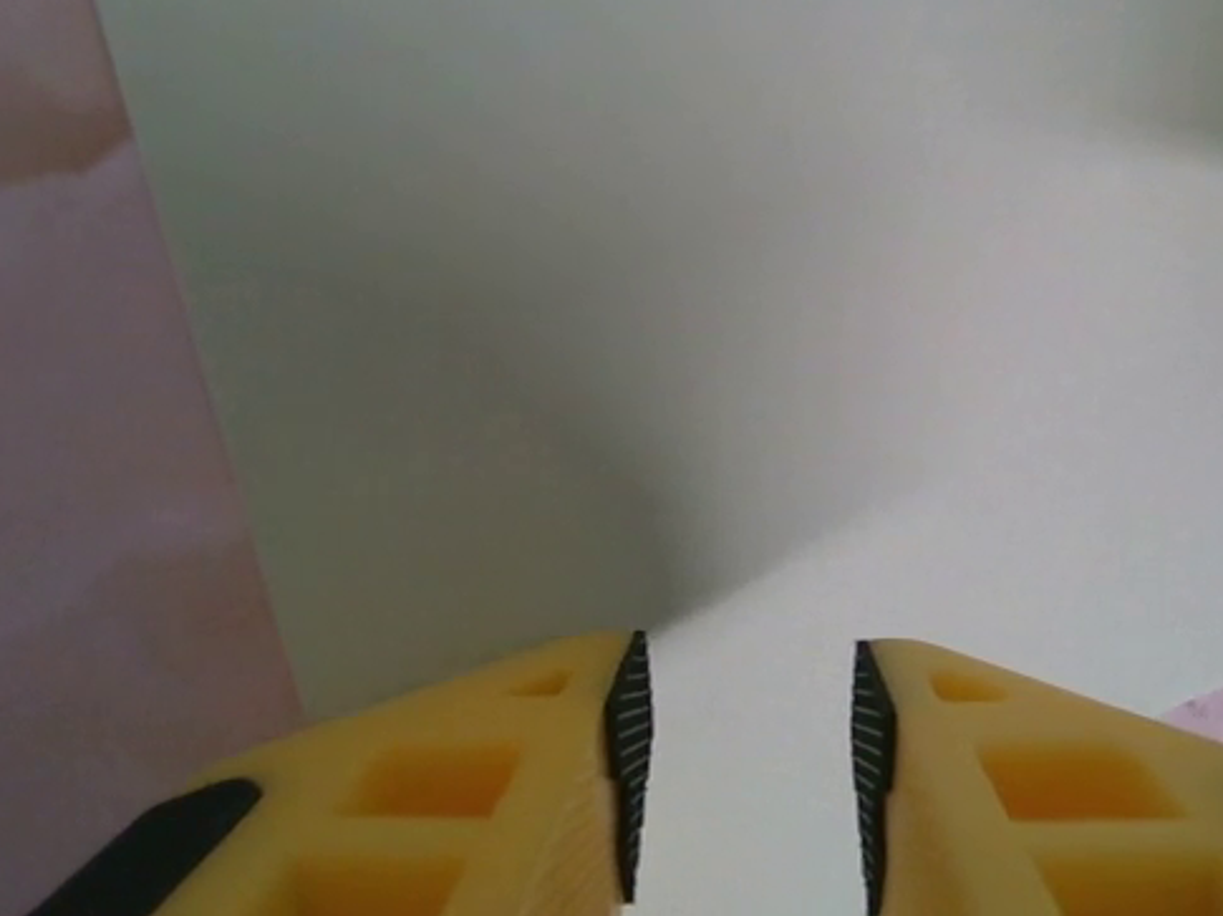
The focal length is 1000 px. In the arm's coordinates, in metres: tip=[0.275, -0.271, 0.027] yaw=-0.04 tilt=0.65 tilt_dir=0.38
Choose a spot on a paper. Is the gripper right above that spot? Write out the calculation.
Paper: pixel (838, 87)
Spot straight below the gripper: (691, 633)
Gap right in the image ≈ 0.015 m
Gap up in the image ≈ 0.056 m
Image right, in the arm's axes = (cos(yaw), sin(yaw)) = (cos(-0.04), sin(-0.04)) = (0.999, -0.040)
Image up, in the arm's axes = (-sin(yaw), cos(yaw)) = (0.040, 0.999)
Move = gap right × image right + gap up × image up = 0.015 × (0.999, -0.040) + 0.056 × (0.040, 0.999) = (0.017, 0.055) m
Target = tip + move = (0.275, -0.271) + (0.017, 0.055) = (0.292, -0.216) m
Length of the move = √(0.017² + 0.055²) = 0.058 m
Lined up (within 0.02 m)? 0.058 ≥ 0.02, so no
